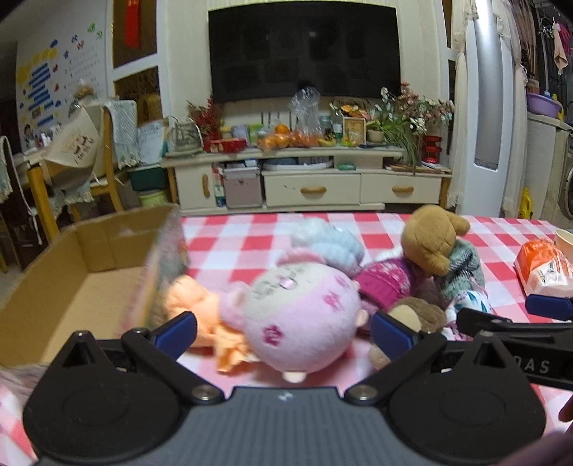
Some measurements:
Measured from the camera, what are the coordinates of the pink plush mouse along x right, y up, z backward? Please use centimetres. [1.3, -4.6, -19.0]
